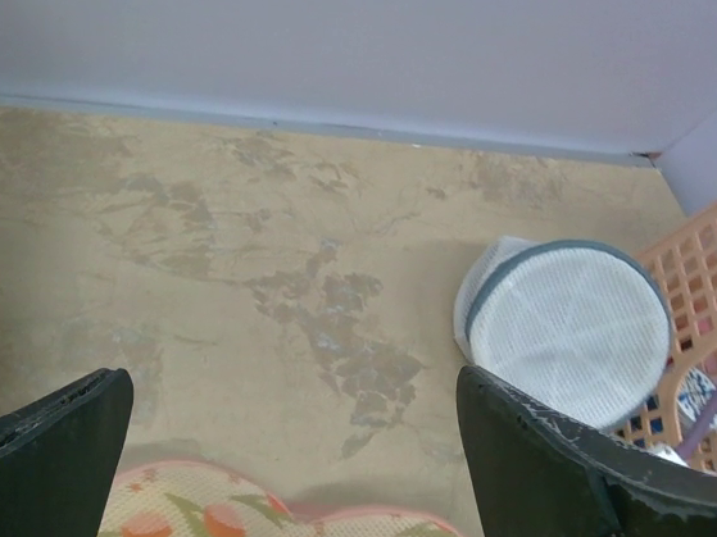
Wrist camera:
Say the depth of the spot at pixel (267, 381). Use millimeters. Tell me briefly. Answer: It's 436 millimeters away.
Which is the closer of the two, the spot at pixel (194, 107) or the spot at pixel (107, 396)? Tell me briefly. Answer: That would be the spot at pixel (107, 396).
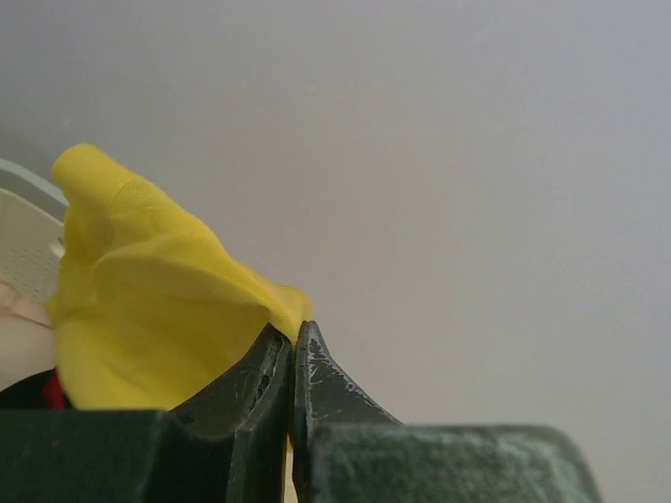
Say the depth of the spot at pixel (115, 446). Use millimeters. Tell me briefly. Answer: It's 31 millimeters away.
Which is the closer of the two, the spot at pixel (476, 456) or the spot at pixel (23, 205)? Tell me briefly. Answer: That would be the spot at pixel (476, 456).
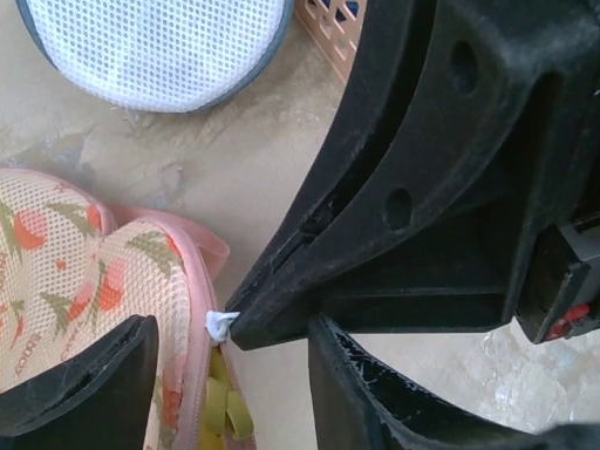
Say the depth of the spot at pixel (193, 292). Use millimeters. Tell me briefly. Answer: It's 159 millimeters away.
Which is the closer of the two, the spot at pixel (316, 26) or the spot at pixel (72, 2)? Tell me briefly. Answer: That would be the spot at pixel (72, 2).
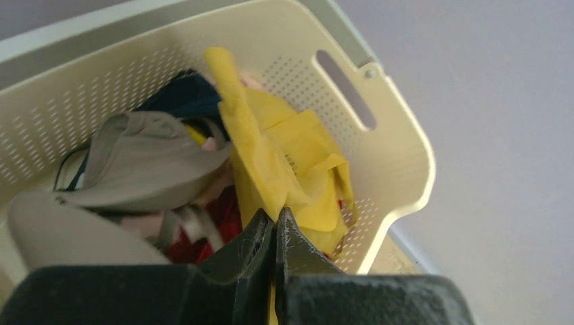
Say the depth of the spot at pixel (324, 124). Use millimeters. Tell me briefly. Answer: It's 390 millimeters away.
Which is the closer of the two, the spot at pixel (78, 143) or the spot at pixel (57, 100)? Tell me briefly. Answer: That would be the spot at pixel (57, 100).
